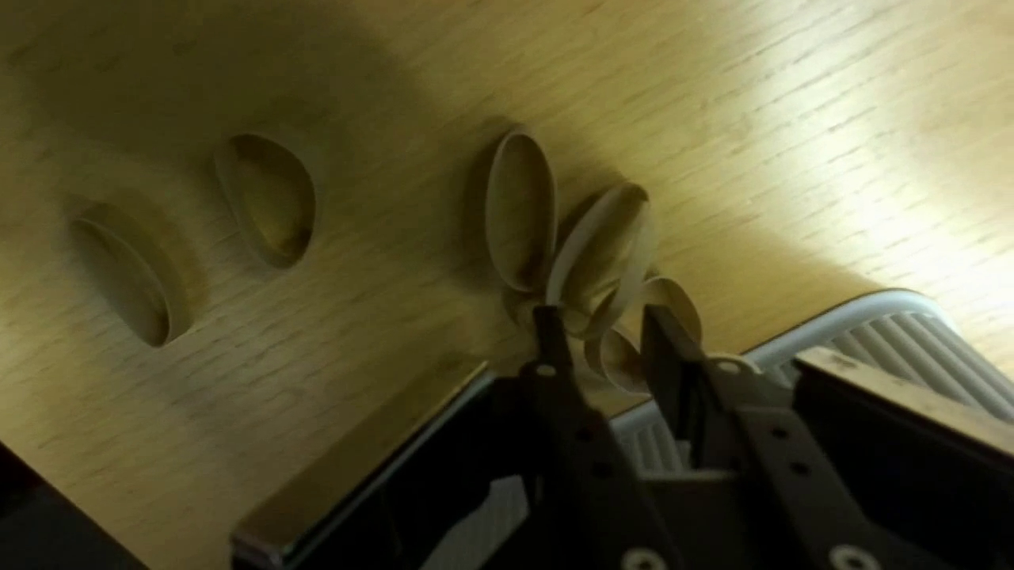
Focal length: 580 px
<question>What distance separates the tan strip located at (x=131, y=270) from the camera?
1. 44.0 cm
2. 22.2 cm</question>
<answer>2</answer>
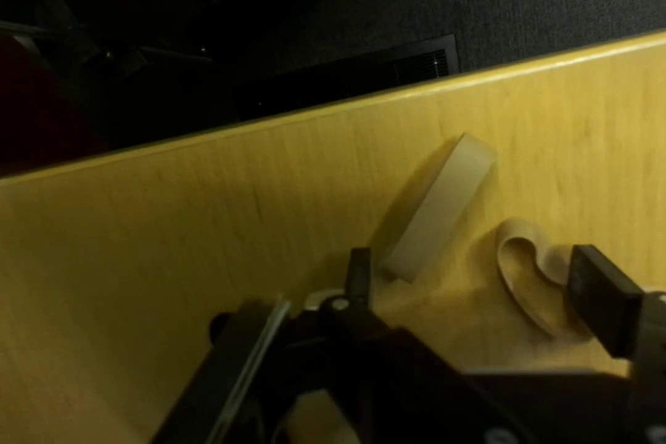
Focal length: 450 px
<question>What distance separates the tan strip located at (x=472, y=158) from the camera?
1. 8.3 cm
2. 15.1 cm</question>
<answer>2</answer>
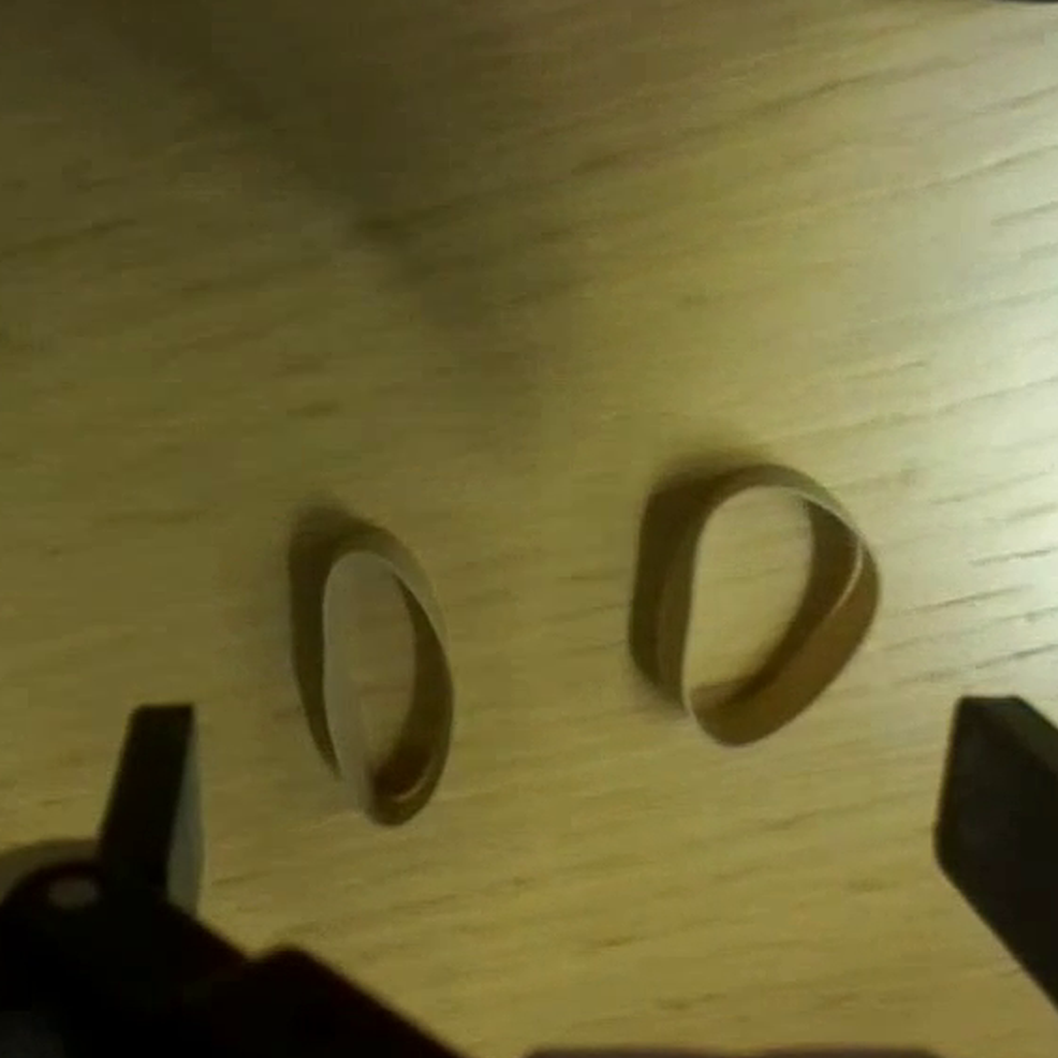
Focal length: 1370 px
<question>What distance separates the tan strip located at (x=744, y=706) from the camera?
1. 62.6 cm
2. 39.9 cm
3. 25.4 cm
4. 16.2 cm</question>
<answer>3</answer>
